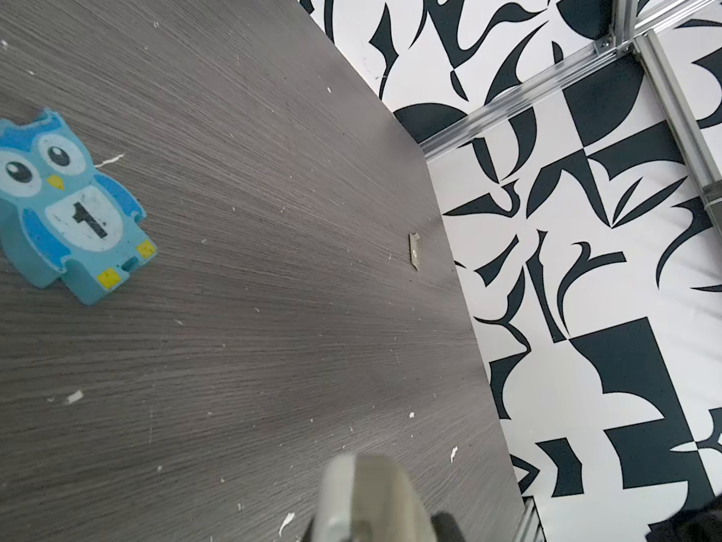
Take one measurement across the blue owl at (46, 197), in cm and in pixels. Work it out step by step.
True size ≈ 4.9 cm
Endpoints: (0, 240), (90, 158)
Size in the image = √((90 - 0)² + (240 - 158)²) = 122 px
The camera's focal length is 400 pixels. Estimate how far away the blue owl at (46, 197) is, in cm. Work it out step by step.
Distance from the camera = focal length × true size / size in the image = 400 × 4.9 / 122 = 16.1 cm
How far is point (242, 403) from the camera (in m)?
0.239
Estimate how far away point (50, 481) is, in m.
0.150
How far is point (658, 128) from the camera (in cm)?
72.4
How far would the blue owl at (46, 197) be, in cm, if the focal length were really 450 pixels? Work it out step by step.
Distance from the camera = focal length × true size / size in the image = 450 × 4.9 / 122 = 18.1 cm
